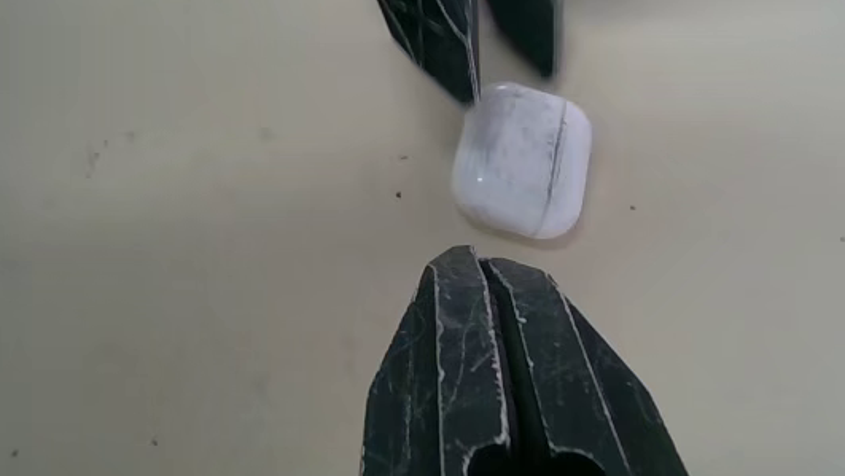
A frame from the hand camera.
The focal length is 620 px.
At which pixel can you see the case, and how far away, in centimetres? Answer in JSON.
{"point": [524, 161], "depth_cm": 21.1}
